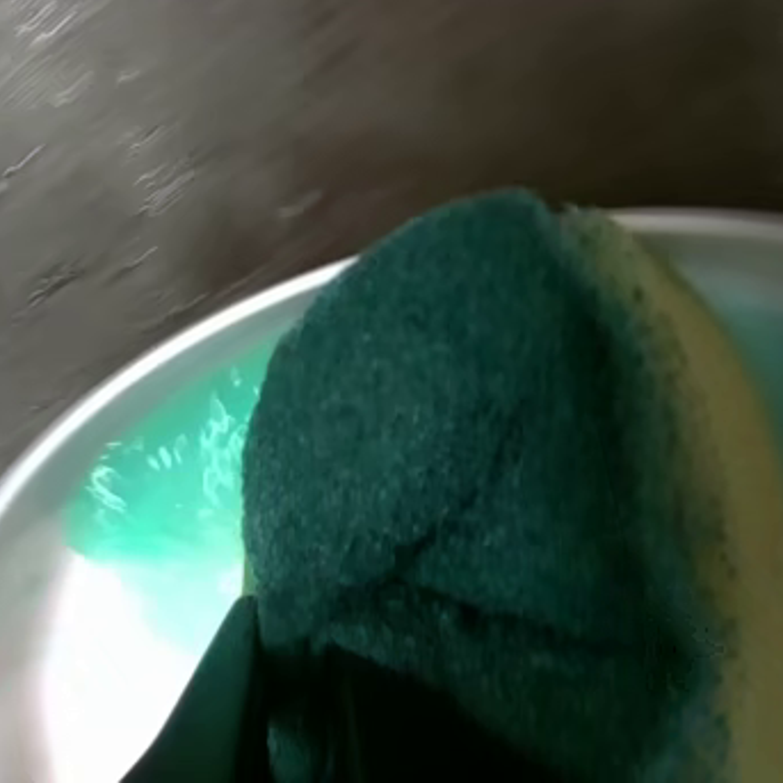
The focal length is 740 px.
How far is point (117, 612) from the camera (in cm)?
11.0
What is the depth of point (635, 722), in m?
0.07
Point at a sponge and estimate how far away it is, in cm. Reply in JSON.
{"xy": [519, 523], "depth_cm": 7.4}
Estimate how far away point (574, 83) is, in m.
0.09
